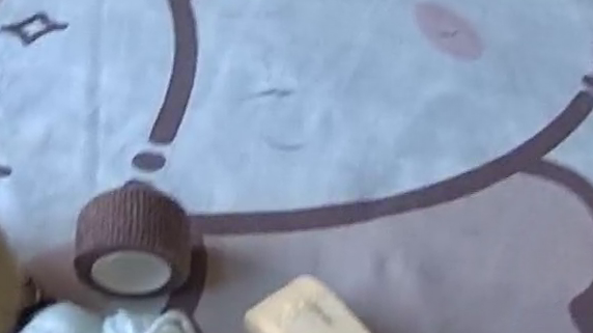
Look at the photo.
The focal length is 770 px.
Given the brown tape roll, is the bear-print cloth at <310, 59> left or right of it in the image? Right
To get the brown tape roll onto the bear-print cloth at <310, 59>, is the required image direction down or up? Up
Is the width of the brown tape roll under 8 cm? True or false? True
